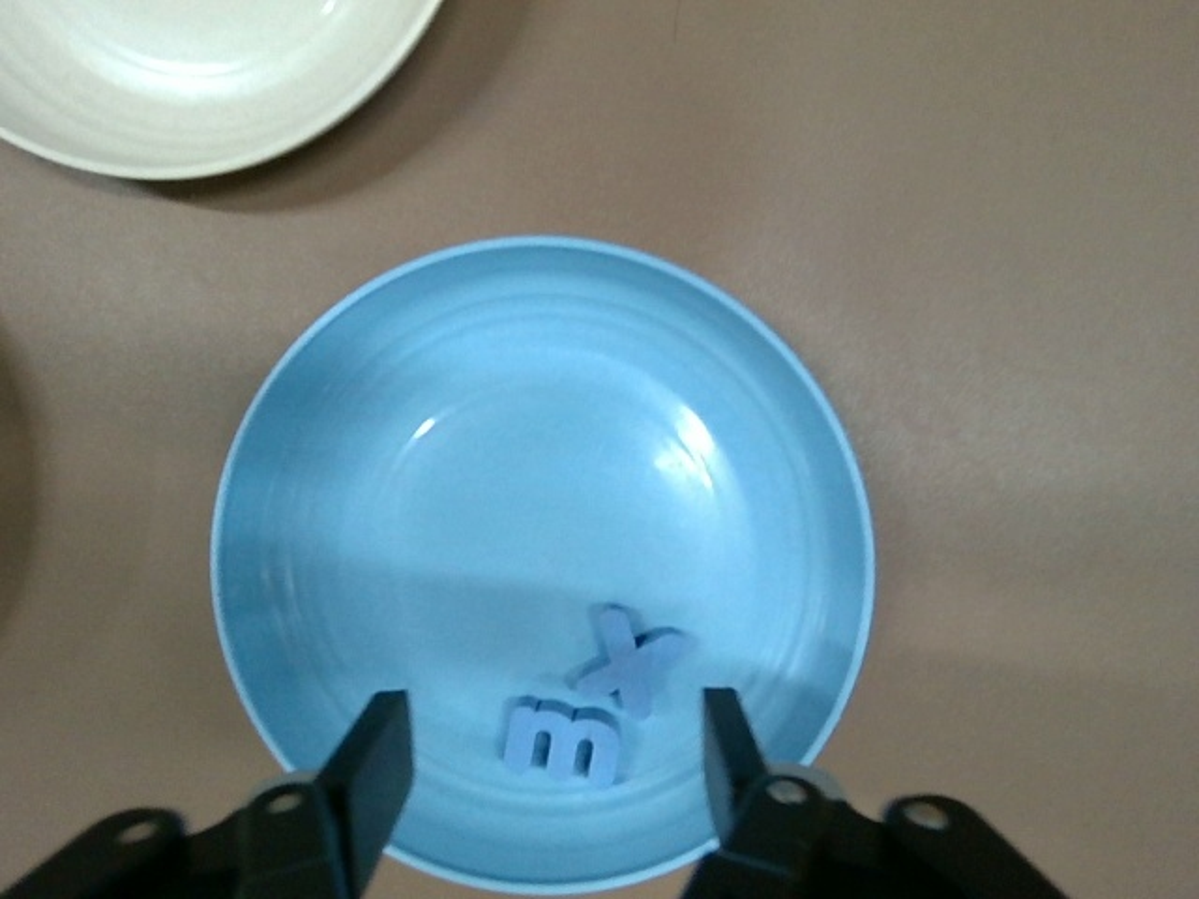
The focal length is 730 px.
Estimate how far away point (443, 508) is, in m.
0.238
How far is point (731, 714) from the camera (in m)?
0.141
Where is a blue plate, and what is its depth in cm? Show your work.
Position in the image: (531, 435)
Opposite edges: (294, 767), (789, 352)
Span in pixels = √((789 − 294)² + (767 − 352)²) = 646 px
Physical span ≈ 19.6 cm
Depth = focal length × physical span / span in pixels = 730 × 19.6 / 646 = 22.1 cm
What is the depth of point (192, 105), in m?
0.233
